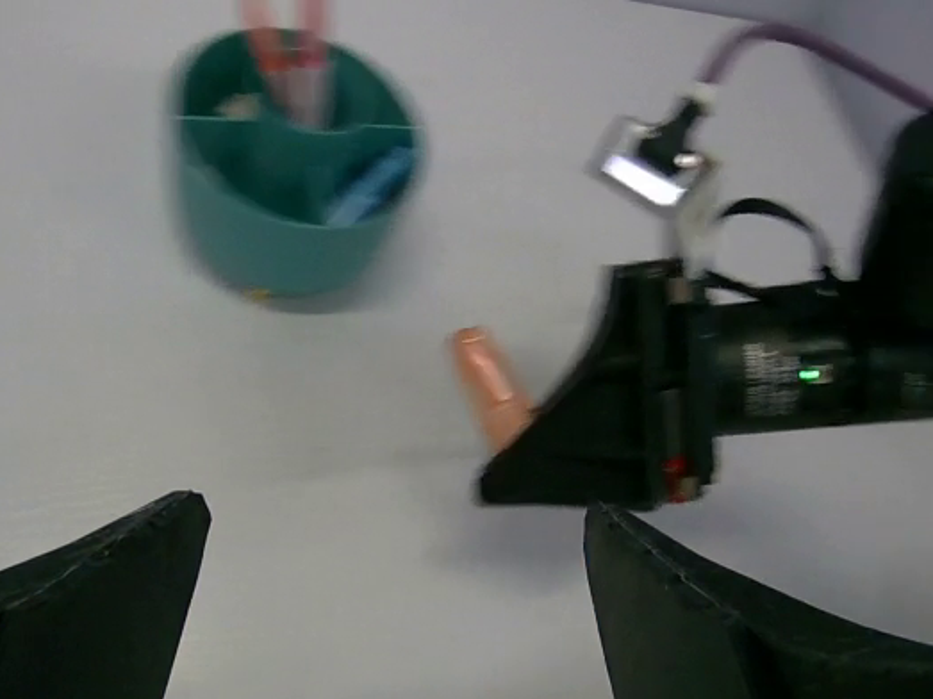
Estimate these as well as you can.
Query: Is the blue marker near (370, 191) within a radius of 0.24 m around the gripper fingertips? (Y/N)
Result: N
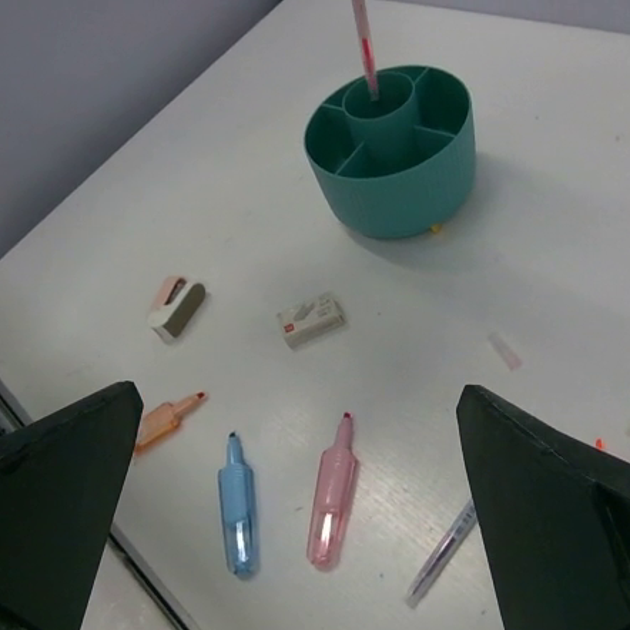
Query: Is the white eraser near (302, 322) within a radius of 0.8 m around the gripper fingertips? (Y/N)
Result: Y
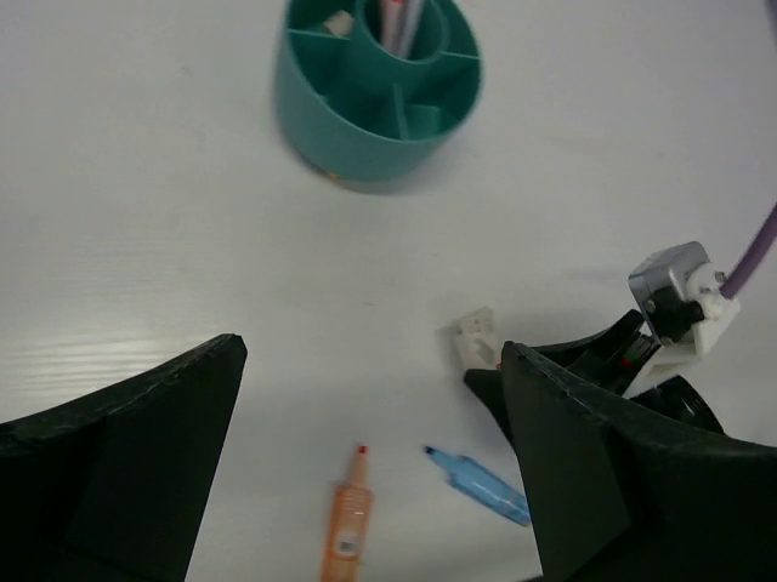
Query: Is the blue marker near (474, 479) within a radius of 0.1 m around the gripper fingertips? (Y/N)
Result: N
